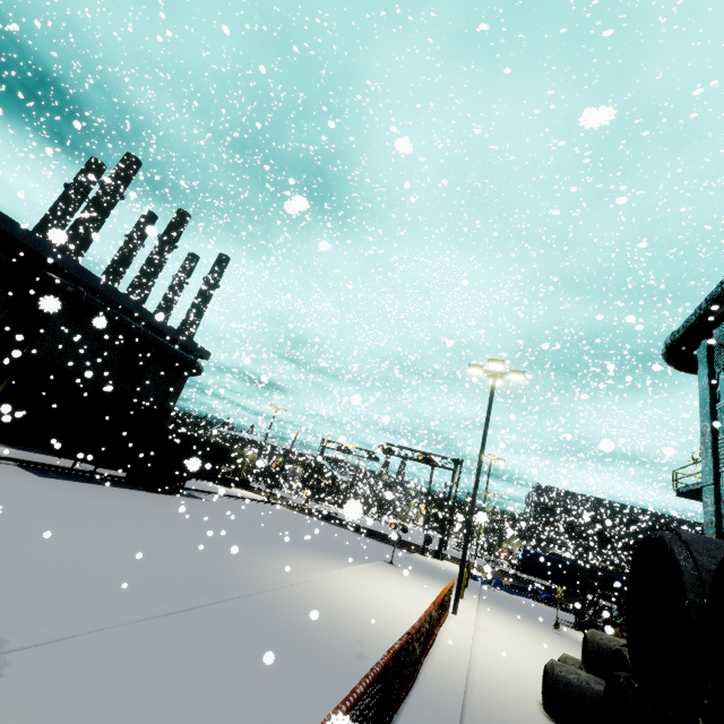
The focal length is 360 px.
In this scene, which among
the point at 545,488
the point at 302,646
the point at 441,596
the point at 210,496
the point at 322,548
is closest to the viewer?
the point at 302,646

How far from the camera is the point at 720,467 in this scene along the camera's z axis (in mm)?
14914

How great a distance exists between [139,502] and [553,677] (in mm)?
17305

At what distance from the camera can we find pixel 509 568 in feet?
179

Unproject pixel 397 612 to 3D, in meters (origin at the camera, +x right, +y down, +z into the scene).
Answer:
(1.10, 7.73, 11.17)

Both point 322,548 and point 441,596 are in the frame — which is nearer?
point 441,596

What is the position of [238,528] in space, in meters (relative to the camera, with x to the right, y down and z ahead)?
(-6.26, 8.43, 18.28)

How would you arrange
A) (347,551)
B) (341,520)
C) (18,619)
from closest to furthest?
(18,619), (347,551), (341,520)

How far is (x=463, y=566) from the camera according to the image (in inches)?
542

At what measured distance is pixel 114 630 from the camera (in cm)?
544

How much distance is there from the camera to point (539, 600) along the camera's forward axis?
25.3m

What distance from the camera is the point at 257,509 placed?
29031 mm

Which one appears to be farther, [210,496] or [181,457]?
[210,496]

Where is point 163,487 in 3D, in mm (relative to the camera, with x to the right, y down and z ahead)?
(-11877, 7478, 21656)

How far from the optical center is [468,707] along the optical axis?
686 cm

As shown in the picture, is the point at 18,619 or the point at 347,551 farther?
the point at 347,551

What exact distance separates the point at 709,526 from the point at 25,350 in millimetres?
34237

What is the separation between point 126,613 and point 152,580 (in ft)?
9.31

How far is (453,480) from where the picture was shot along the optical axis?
33.8m

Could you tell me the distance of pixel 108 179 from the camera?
756 centimetres

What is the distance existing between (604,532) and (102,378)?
75818mm

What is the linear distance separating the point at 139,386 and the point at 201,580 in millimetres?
22143

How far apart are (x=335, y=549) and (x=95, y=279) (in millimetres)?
22024
